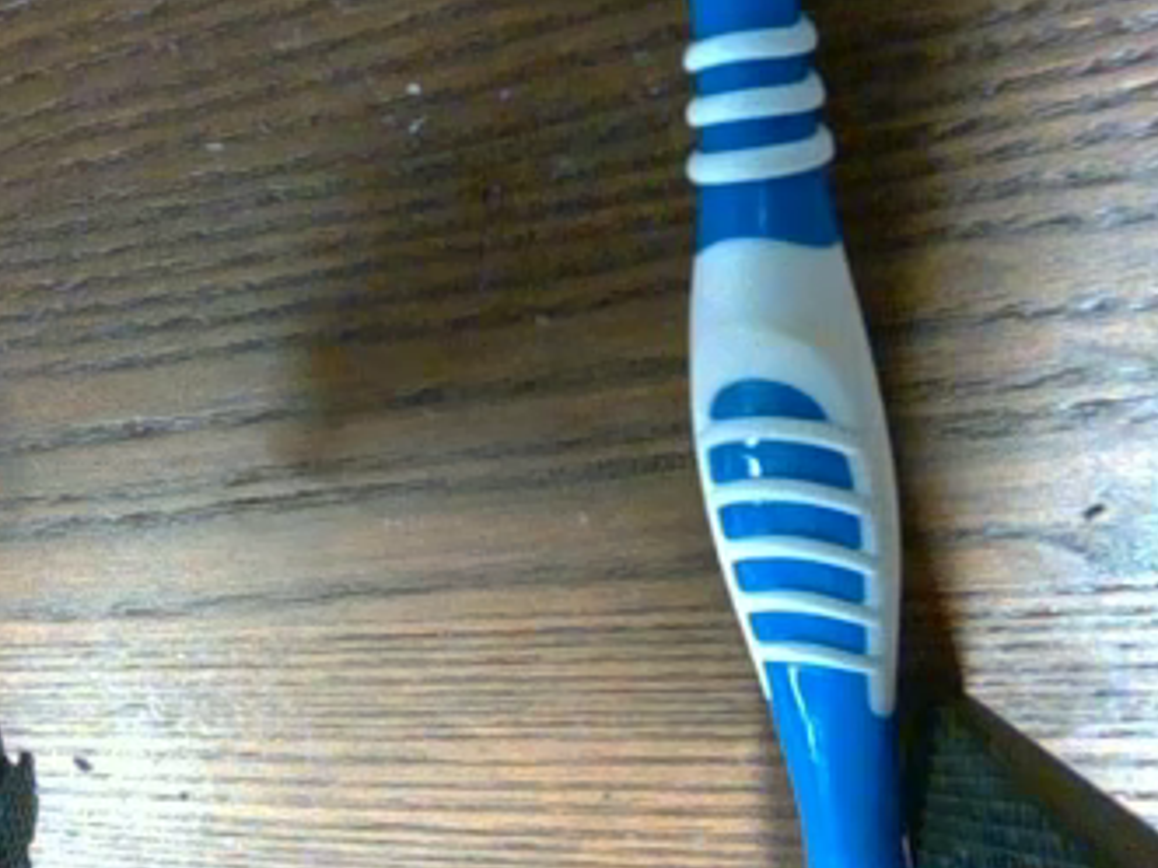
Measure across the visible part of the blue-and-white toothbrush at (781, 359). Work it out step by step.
True size ≈ 1.2 cm
Endpoints: (691, 374), (867, 345)
Apparent size = √((867 - 691)² + (374 - 345)²) = 178 px
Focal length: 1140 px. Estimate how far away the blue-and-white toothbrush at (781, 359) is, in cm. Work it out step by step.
Depth = focal length × true size / apparent size = 1140 × 1.2 / 178 = 7.7 cm
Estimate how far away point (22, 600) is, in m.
0.125
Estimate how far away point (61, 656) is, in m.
0.126
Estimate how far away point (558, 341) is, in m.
0.092
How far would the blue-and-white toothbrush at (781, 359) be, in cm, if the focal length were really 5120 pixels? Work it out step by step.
Depth = focal length × true size / apparent size = 5120 × 1.2 / 178 = 34.5 cm
